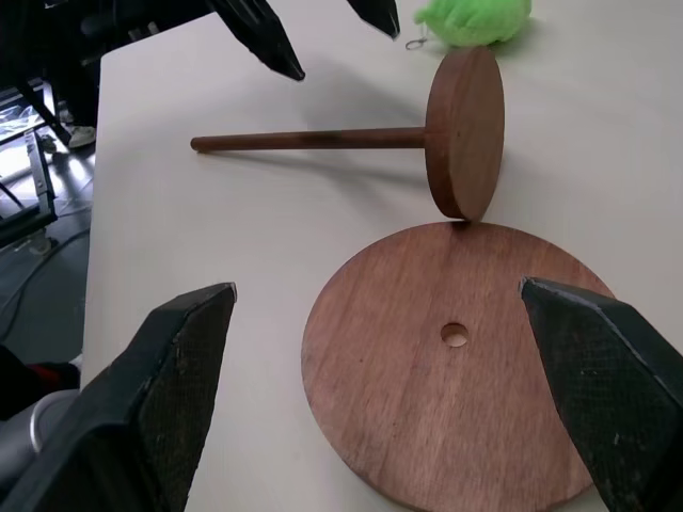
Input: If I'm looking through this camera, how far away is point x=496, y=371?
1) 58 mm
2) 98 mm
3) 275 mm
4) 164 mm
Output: 4) 164 mm
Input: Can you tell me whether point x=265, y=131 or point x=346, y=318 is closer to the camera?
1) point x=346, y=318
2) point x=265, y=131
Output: 1) point x=346, y=318
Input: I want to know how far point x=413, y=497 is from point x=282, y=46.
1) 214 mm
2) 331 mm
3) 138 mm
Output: 1) 214 mm
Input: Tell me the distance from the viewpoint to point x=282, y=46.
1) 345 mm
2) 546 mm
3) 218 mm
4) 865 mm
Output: 3) 218 mm
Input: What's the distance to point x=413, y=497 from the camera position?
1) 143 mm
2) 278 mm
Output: 1) 143 mm
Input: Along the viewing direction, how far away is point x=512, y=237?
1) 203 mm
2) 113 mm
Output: 1) 203 mm
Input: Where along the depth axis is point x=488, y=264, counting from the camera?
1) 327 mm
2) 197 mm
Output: 2) 197 mm
